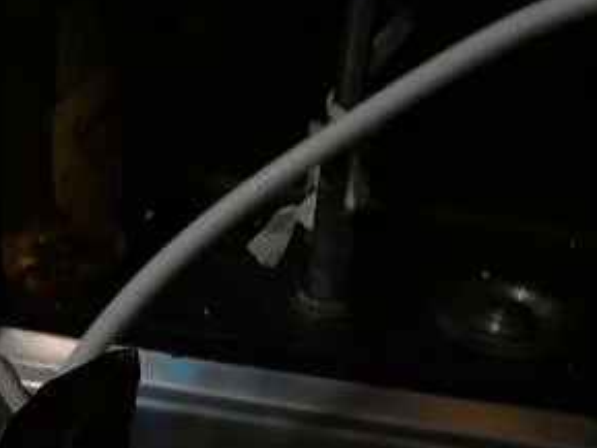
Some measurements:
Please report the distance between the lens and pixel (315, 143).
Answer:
330 mm
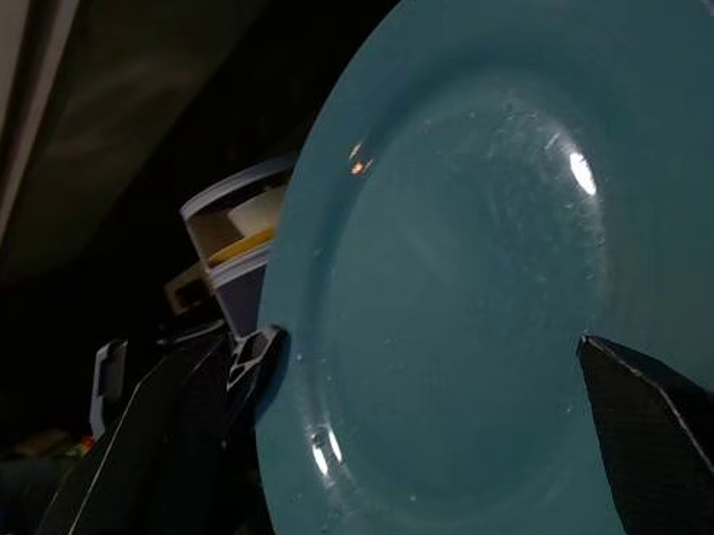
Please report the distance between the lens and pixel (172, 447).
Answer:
76 mm
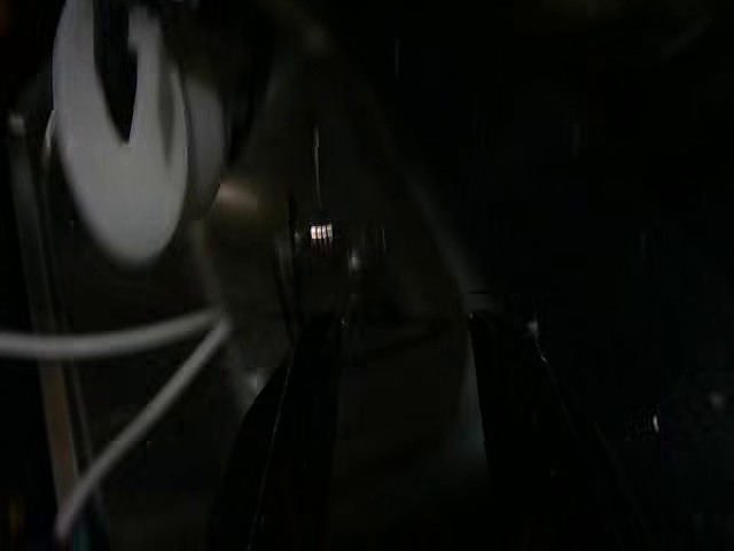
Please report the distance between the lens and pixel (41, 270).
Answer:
454 mm
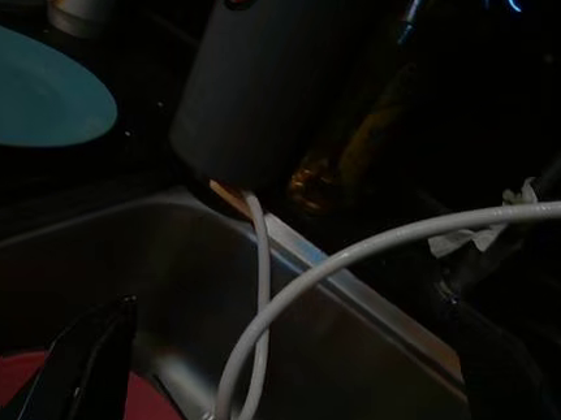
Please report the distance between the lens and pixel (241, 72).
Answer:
417 mm
